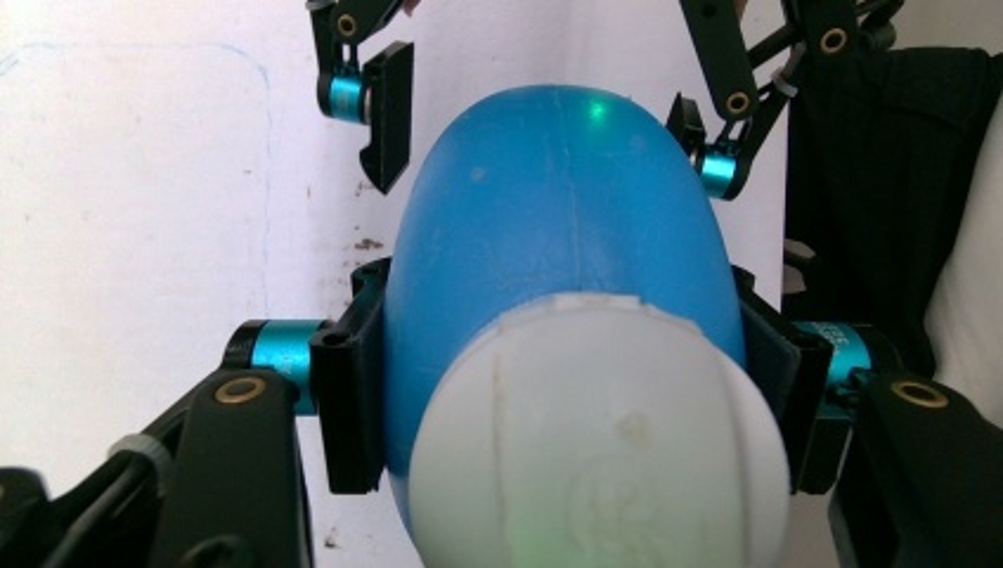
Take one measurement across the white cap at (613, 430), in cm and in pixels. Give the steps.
Physical size ~ 4.1 cm
Edges: (419, 430), (777, 430)
Size in pixels = 777 - 419 = 358 px
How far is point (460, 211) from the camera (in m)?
0.08
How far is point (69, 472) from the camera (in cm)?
31.3
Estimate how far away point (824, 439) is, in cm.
8.1
